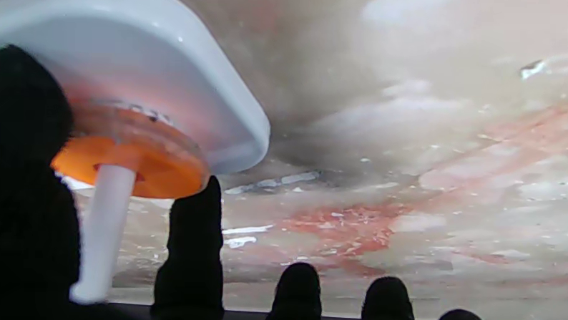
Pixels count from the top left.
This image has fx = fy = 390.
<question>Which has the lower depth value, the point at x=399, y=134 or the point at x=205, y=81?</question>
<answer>The point at x=205, y=81 is the nearer one.</answer>
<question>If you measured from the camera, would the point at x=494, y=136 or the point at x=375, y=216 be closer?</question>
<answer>The point at x=494, y=136 is closer to the camera.</answer>
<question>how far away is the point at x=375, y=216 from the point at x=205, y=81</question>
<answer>It comes to 14.1 centimeters.</answer>
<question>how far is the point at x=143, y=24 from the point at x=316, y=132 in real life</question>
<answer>7.0 centimeters or so.</answer>
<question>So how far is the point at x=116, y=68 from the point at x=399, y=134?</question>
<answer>Around 9.0 centimeters.</answer>
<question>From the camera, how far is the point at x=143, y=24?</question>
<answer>I'd say 8.0 centimeters.</answer>
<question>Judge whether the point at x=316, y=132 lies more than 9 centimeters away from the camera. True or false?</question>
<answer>True</answer>
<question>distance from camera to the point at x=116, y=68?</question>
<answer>That's 8.8 centimeters.</answer>
